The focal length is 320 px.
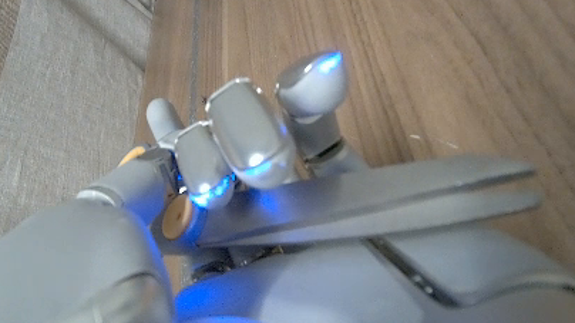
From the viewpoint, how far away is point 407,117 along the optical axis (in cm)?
18.4

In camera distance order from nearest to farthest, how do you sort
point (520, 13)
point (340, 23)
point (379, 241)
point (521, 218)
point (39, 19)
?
point (379, 241)
point (521, 218)
point (520, 13)
point (340, 23)
point (39, 19)

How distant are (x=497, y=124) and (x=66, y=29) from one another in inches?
29.63

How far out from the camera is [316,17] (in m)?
0.27

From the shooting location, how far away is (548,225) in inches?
5.24

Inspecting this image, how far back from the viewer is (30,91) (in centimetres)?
49.6

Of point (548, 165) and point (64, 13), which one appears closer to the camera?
point (548, 165)

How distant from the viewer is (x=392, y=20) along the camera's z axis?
21.0 centimetres

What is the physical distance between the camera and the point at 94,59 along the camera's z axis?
62.1 centimetres

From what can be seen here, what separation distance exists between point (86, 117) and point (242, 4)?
39.4cm

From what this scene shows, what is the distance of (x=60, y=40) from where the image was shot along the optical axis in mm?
579

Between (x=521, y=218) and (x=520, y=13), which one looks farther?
(x=520, y=13)

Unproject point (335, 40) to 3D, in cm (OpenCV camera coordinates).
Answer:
(3.0, -7.9, 24.2)

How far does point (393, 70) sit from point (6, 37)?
676mm

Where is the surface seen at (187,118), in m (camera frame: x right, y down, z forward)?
(-0.139, -0.054, 0.416)

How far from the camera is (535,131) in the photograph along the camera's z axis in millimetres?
144

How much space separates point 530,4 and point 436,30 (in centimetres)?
3.6
